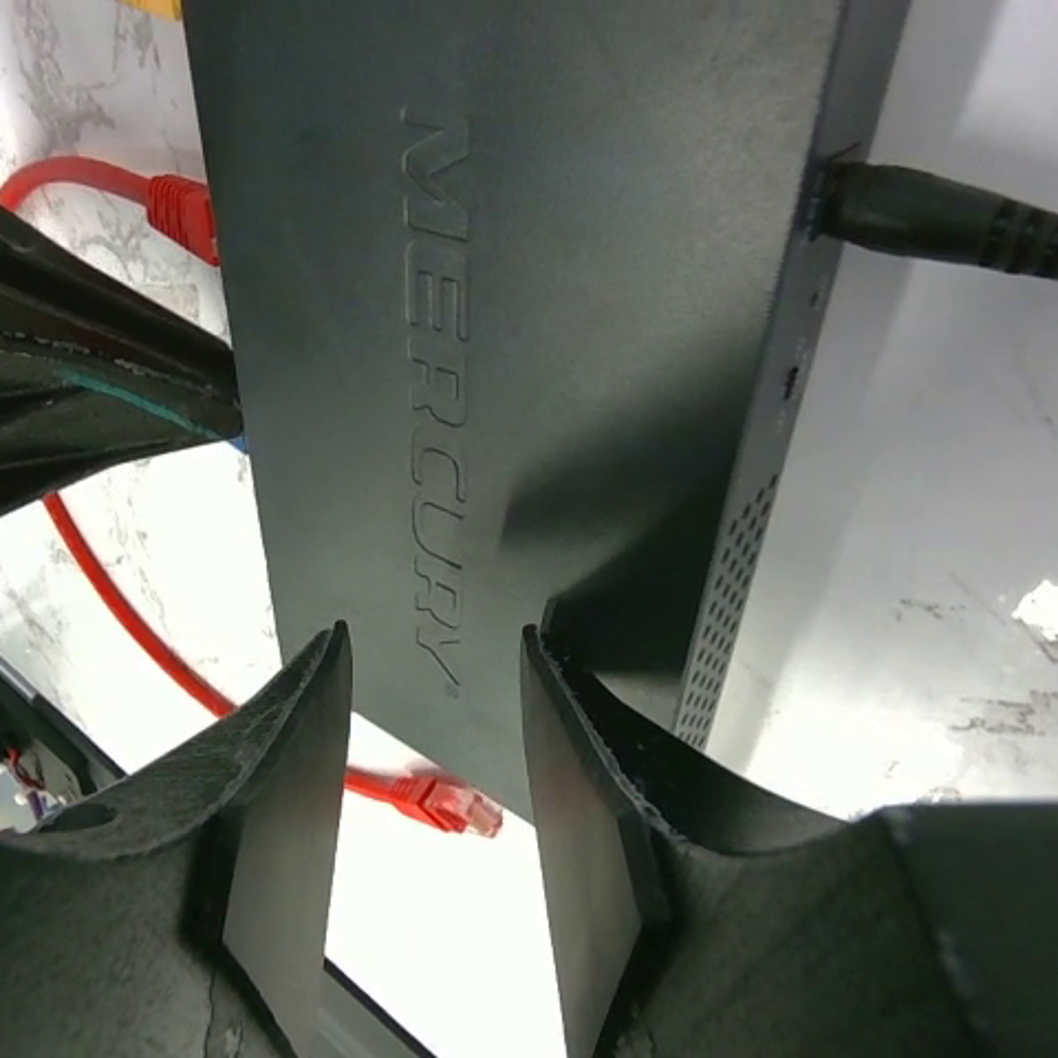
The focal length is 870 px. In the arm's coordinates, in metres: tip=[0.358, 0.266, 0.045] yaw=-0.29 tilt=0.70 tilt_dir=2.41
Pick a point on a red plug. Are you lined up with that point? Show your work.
Red plug: pixel (177, 203)
Going straight down, the gripper lands at: (479, 611)
Offset right in the picture ≈ -0.079 m
Offset up in the picture ≈ 0.060 m
Picture right, in the arm's axes = (cos(yaw), sin(yaw)) = (cos(-0.29), sin(-0.29)) = (0.958, -0.286)
Picture up, in the arm's axes = (-sin(yaw), cos(yaw)) = (0.286, 0.958)
Move = offset right * picture right + offset up * picture up = -0.079 * (0.958, -0.286) + 0.060 * (0.286, 0.958) = (-0.059, 0.080) m
Goal = tip + move = (0.358, 0.266) + (-0.059, 0.080) = (0.299, 0.346) m
Length of the move = sqrt((-0.059)^2 + 0.080^2) = 0.099 m
Lined up (within 0.02 m)? 0.099 >= 0.02, so no
